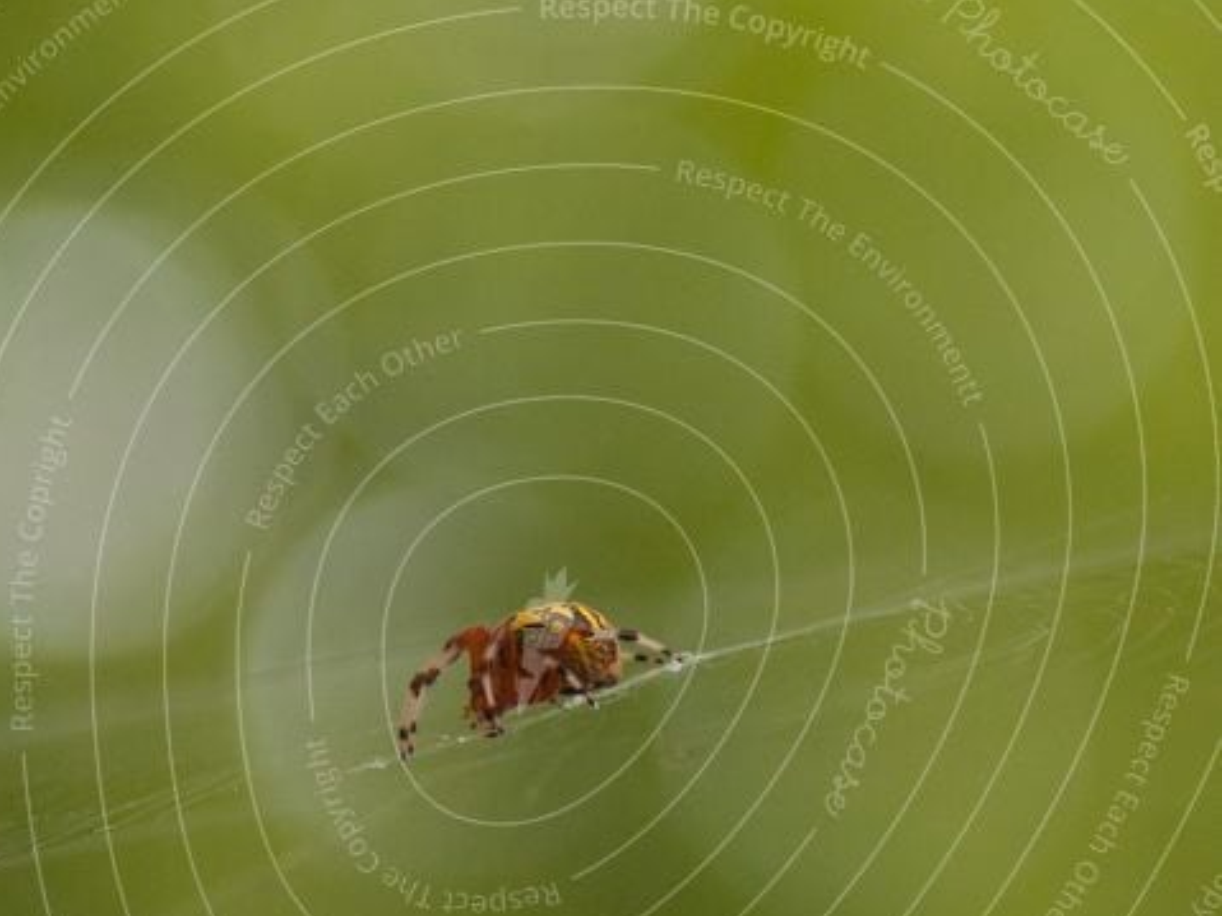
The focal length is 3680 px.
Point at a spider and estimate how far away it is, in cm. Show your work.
Pixel: (531, 664)
Opposite edges: (404, 700), (679, 651)
Span in pixels = √((679 - 404)² + (700 - 651)²) = 279 px
Real span ≈ 2.2 cm
Depth = focal length × real span / span in pixels = 3680 × 2.2 / 279 = 29.0 cm
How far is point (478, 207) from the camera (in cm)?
29.4
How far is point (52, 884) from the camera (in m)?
0.292
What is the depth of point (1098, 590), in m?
0.294
